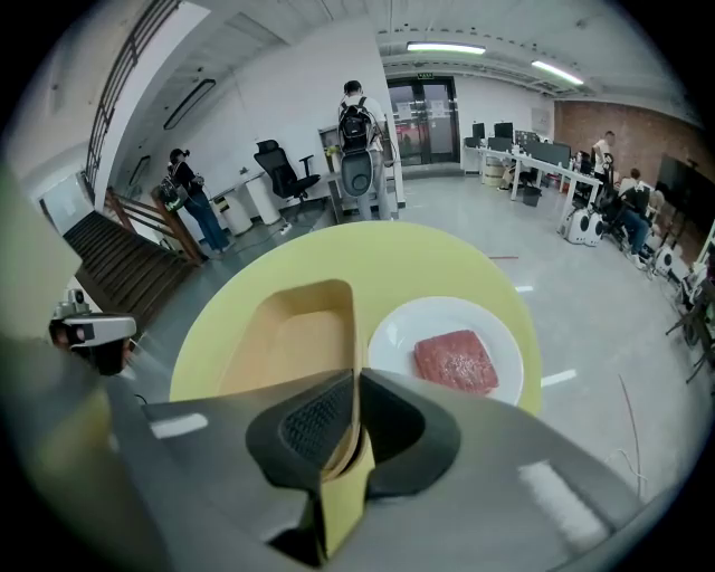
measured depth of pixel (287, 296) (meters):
0.24
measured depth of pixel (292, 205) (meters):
2.50
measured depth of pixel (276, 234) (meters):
1.85
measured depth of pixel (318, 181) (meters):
2.16
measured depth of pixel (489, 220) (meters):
1.71
